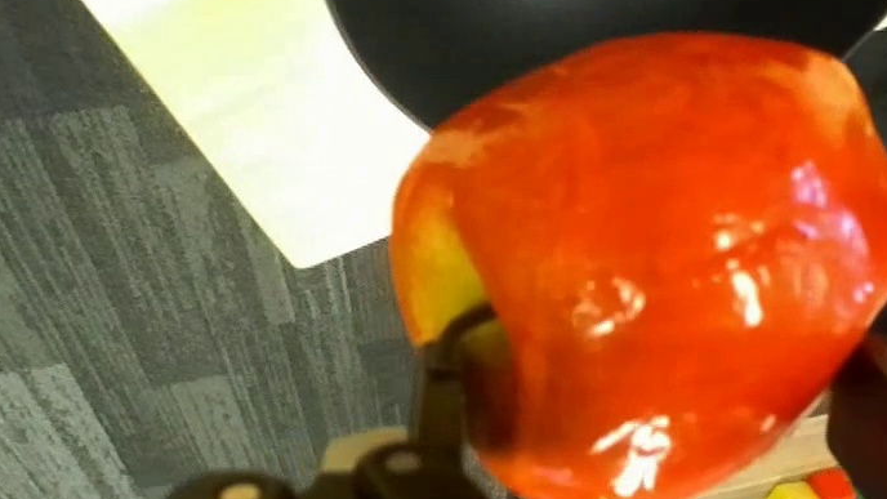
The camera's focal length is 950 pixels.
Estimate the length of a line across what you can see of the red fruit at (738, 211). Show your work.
Physical span ≈ 6.8 cm
Edges: (485, 356), (877, 132)
Apparent span = √((877 - 485)² + (356 - 132)²) = 451 px
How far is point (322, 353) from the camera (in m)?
1.55
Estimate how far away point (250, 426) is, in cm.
165.6
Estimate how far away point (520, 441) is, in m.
0.14
